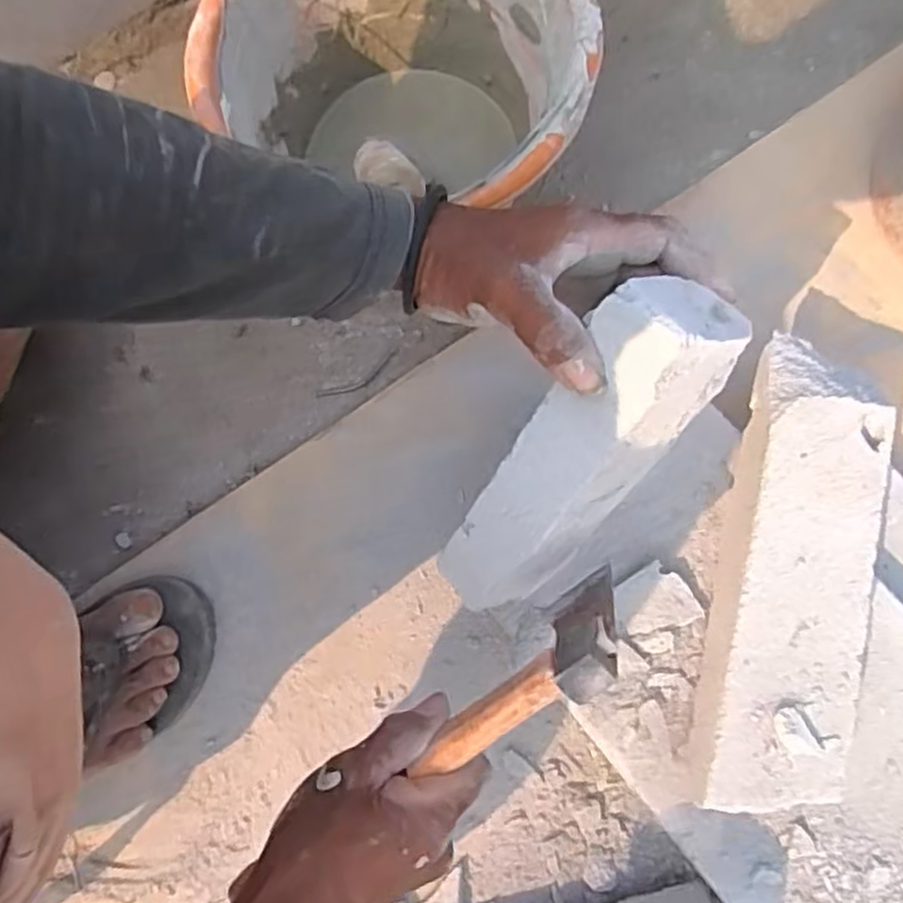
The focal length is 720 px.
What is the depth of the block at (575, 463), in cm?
35.9
